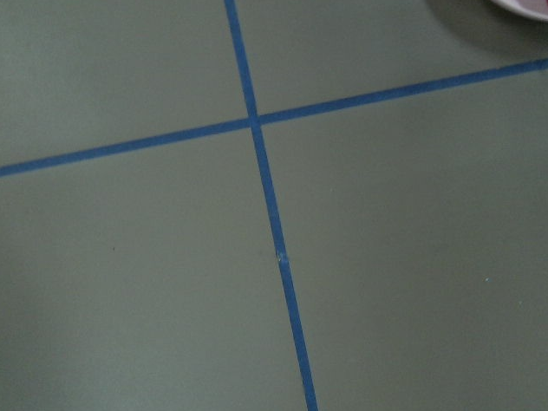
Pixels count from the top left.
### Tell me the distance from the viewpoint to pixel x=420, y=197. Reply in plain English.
In camera coordinates, pixel x=420, y=197 has a depth of 38.0 cm.

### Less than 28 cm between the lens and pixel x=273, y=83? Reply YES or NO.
NO

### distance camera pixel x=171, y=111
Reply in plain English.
Pixel x=171, y=111 has a depth from the camera of 38.6 cm.

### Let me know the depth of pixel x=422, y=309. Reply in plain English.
Relative to the camera, pixel x=422, y=309 sits at a depth of 38.2 cm.

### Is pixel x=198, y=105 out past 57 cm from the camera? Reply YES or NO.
NO

